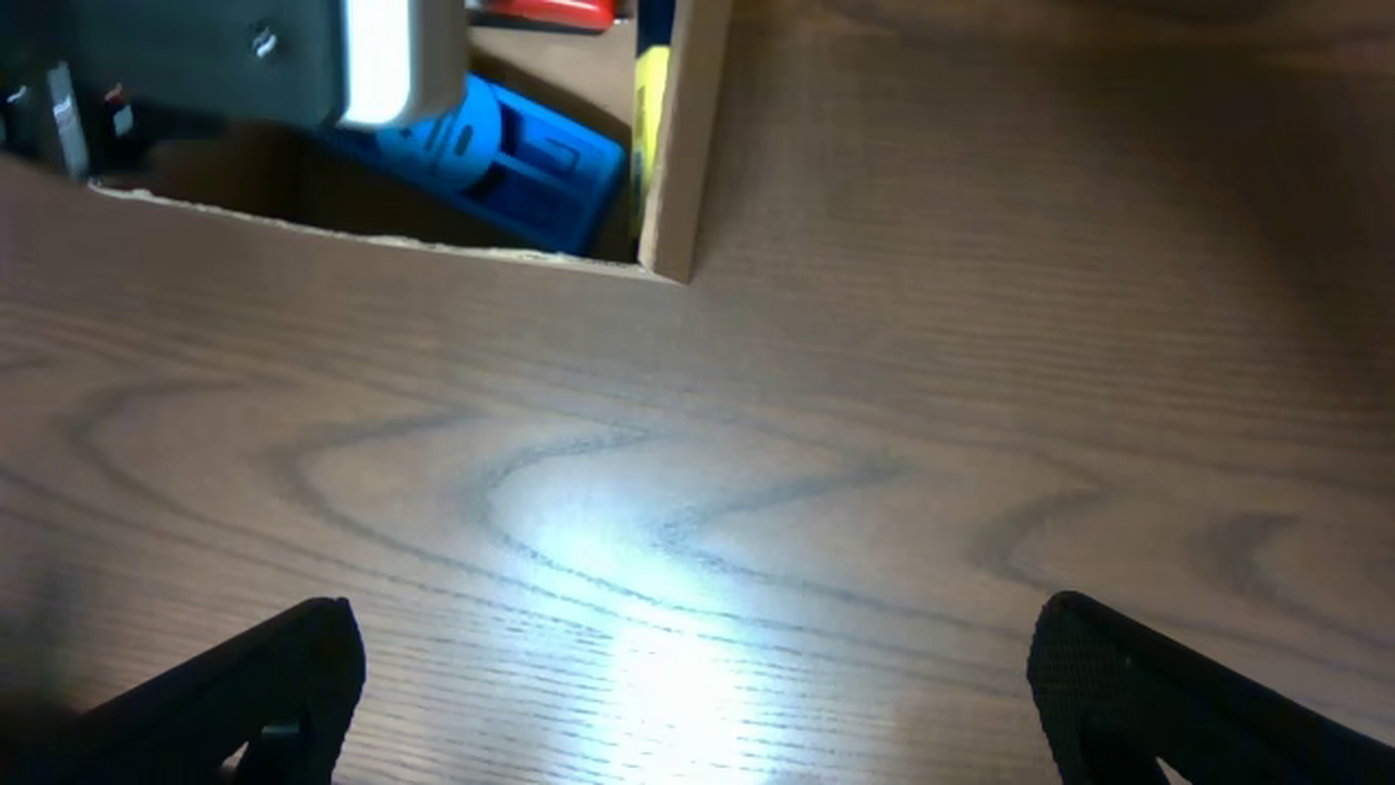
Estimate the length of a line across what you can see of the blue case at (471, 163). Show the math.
True size ≈ 5.1 cm
Edges: (452, 203), (507, 91)
Size in pixels = √((507 - 452)² + (203 - 91)²) = 125 px
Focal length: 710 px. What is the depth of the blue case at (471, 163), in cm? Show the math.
Distance from the camera = focal length × true size / size in pixels = 710 × 5.1 / 125 = 29.0 cm
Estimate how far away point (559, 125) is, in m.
0.288
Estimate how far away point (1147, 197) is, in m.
0.288
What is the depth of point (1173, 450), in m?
0.297
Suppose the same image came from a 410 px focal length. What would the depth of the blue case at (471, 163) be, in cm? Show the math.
Distance from the camera = focal length × true size / size in pixels = 410 × 5.1 / 125 = 16.7 cm
